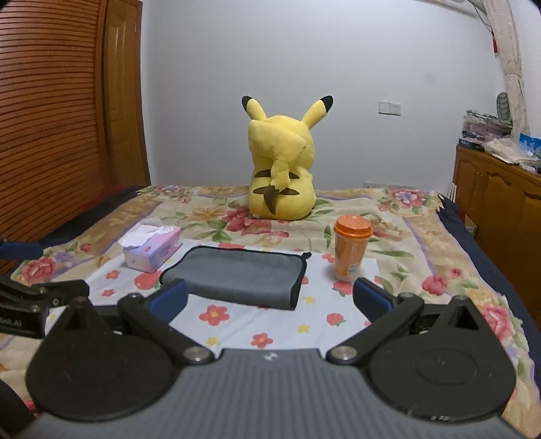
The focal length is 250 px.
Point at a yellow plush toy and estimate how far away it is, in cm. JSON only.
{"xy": [280, 142], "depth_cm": 75.6}
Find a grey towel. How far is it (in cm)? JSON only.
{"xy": [241, 276], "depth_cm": 53.0}
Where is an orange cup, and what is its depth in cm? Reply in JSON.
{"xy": [352, 229], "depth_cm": 47.6}
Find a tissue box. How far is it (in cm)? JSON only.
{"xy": [147, 258], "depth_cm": 53.4}
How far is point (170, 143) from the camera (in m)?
1.926
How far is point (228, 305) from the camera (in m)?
0.467
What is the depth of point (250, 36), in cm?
146.1
